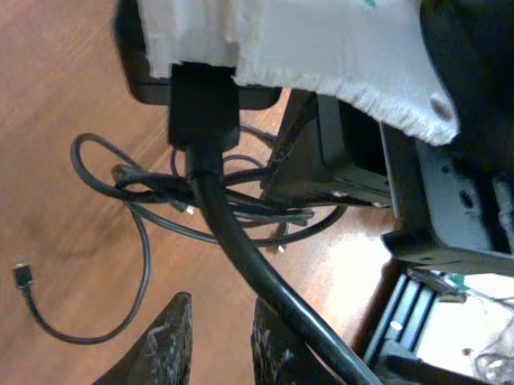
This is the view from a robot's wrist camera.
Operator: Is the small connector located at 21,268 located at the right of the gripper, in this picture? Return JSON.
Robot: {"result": false}
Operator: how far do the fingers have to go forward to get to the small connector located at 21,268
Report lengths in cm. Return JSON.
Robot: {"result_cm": 24.0}
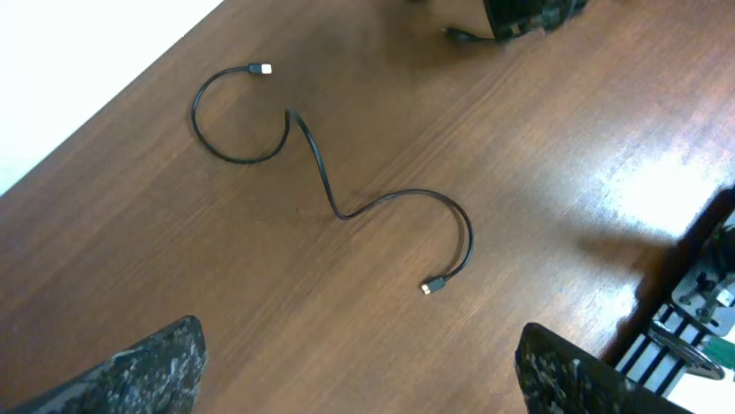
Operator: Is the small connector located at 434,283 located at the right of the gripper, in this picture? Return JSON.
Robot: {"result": true}
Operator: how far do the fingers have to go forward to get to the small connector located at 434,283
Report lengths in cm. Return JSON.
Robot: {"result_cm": 31.1}
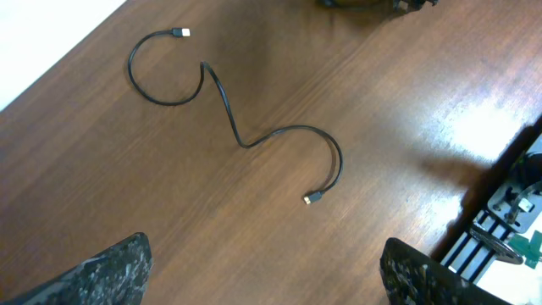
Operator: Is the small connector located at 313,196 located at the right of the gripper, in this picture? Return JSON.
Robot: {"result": true}
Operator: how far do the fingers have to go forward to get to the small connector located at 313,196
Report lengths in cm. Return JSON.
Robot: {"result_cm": 31.5}
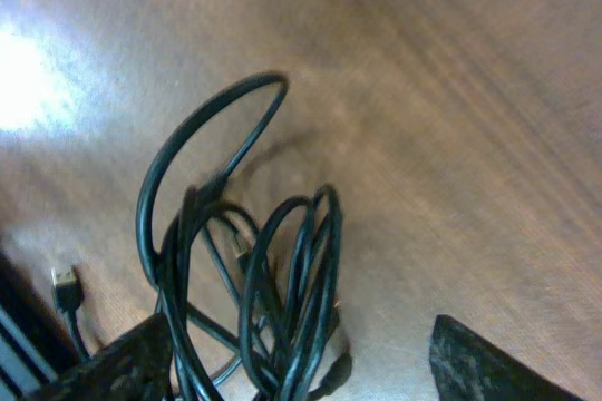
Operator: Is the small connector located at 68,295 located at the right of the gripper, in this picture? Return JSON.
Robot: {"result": false}
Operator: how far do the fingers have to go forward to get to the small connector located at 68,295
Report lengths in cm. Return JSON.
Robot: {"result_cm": 13.6}
